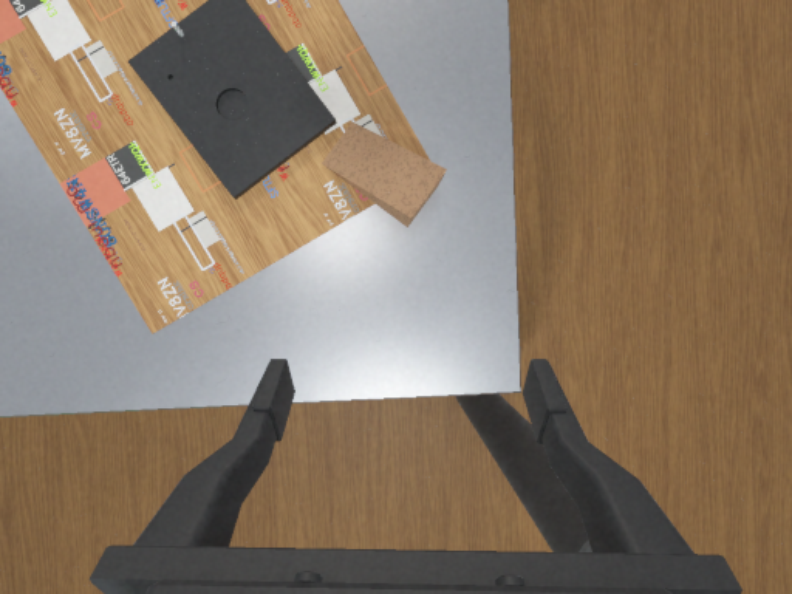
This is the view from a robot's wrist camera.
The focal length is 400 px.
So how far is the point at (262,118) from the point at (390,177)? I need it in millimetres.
138mm

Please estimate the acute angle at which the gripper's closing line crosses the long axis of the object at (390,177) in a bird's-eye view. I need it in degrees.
37°

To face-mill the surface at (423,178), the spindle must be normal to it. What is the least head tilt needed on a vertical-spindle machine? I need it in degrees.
28°

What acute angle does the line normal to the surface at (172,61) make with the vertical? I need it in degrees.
0°

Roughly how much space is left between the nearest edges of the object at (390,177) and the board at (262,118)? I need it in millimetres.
11mm

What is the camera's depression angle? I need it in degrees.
88°

